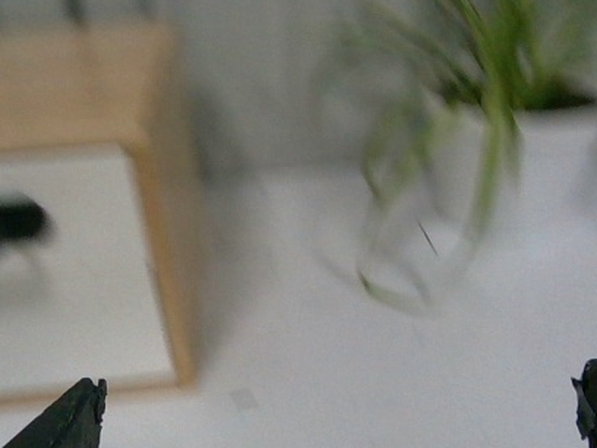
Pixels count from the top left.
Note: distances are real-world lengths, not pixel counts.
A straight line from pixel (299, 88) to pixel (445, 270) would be 25.5 centimeters long.
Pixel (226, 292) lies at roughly 52.6 centimeters from the camera.
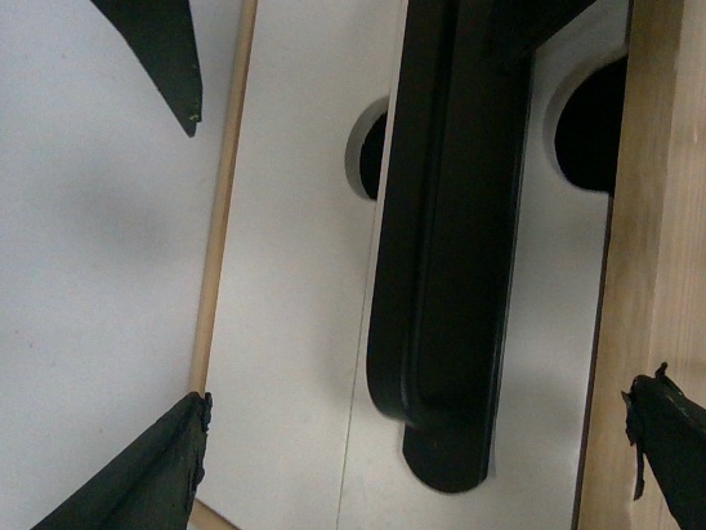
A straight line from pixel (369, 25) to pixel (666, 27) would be 10.9 centimeters long.
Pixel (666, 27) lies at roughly 11.4 centimeters from the camera.
